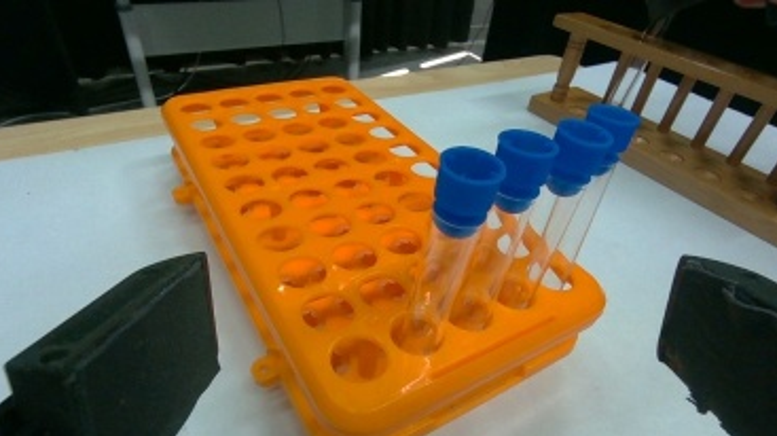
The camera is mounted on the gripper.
- Cutting the print down the middle and keeping only the right piece, would you still have most of the blue-capped tube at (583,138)?
= yes
- Is the horizontal gap from the blue-capped tube to the right edge bigger than half the image width?
= no
